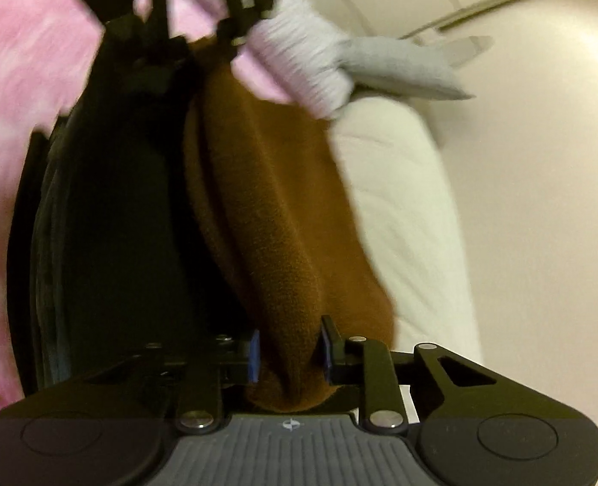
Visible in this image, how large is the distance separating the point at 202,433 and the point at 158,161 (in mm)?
171

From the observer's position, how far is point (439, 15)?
4.850ft

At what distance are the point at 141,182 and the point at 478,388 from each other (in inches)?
7.46

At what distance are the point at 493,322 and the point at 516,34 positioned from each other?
1431 mm

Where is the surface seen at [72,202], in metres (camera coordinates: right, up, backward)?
(-0.134, 0.025, -0.154)

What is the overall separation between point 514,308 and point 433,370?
49.6 cm

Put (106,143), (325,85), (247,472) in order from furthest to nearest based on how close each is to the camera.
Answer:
(325,85)
(106,143)
(247,472)

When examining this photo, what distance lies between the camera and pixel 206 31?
59.5 cm

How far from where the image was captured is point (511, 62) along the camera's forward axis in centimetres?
88.5

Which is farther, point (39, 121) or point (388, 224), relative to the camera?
point (388, 224)

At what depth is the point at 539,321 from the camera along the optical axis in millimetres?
394

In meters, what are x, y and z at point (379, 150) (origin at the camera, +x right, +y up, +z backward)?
(0.170, 0.196, -0.639)

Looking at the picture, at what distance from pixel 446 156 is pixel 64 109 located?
0.86 m

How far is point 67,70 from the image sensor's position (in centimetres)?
29.2

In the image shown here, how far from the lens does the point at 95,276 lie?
0.485 feet

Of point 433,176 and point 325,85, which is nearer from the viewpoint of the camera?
point 433,176

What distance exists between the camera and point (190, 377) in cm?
7.0

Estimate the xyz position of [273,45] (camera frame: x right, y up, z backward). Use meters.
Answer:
(-0.061, 0.494, -0.686)

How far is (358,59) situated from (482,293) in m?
0.68

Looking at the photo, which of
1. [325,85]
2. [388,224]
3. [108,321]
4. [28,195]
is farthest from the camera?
[325,85]

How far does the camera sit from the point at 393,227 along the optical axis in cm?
47.3

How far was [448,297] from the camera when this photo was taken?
1.272 ft

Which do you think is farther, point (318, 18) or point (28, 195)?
point (318, 18)
